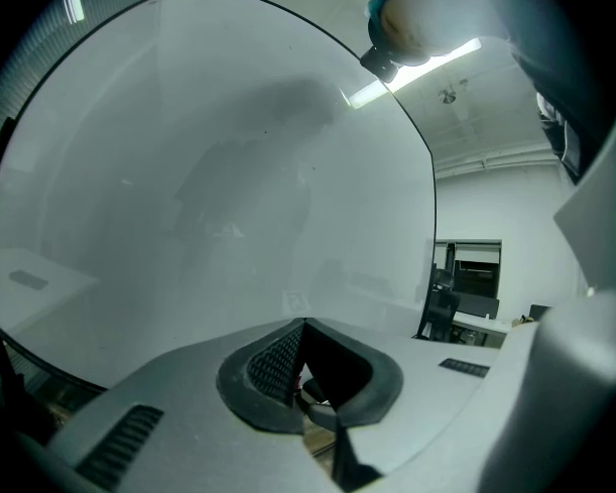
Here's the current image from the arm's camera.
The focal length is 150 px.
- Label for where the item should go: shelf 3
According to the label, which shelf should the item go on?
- Shelf 3
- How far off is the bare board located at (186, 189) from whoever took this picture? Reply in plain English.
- Depth: 114 millimetres.
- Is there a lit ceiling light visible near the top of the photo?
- Yes
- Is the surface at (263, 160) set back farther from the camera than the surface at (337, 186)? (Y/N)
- N.
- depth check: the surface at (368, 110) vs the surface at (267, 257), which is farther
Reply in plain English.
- My answer is the surface at (368, 110).
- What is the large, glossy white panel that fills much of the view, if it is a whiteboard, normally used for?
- It is normally used for writing or drawing on with erasable markers.
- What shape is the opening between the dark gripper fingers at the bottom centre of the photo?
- Roughly a diamond
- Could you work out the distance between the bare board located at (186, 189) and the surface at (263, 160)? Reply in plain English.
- Straight line: 87 millimetres.
